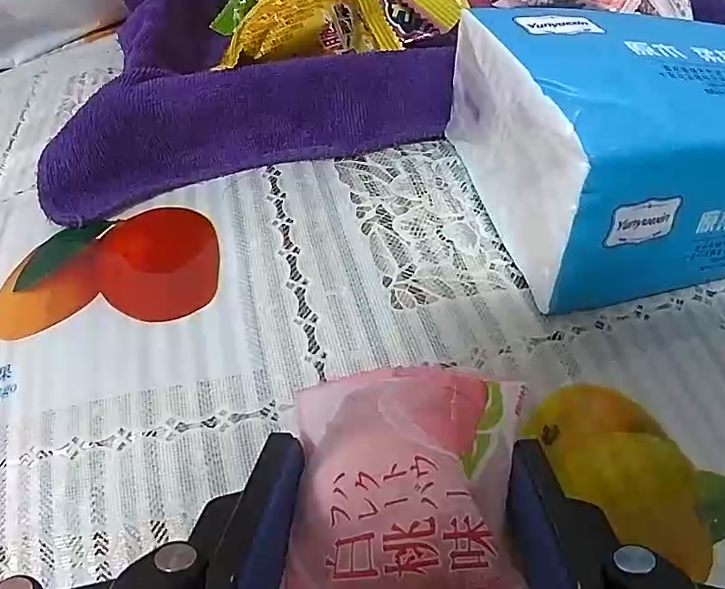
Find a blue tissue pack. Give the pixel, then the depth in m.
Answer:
(678, 144), 0.116 m

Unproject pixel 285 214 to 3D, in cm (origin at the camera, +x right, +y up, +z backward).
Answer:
(-2.6, 2.6, -18.2)

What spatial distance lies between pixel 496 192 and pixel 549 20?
0.059 metres

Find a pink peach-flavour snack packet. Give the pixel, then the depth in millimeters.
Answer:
(405,526), 93 millimeters

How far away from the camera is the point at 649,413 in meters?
0.130

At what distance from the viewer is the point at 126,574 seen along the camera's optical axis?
6.8cm

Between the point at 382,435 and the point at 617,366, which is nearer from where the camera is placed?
the point at 382,435

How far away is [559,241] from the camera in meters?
0.133

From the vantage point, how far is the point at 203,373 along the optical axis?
0.143 metres

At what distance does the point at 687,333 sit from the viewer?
14.6cm

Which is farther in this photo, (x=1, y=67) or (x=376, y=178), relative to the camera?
(x=1, y=67)

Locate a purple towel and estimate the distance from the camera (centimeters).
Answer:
(232, 116), 18.2 centimeters

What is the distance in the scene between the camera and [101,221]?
18.3 centimetres

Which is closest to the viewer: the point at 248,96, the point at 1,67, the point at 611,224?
the point at 611,224

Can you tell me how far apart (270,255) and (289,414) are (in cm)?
5.6

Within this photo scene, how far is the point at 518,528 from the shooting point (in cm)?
9.3

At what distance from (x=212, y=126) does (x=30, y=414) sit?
0.110 m

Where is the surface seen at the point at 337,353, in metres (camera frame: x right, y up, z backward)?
(-0.007, -0.015, -0.146)

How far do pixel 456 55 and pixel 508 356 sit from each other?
10.4 centimetres

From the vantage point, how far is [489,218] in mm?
178
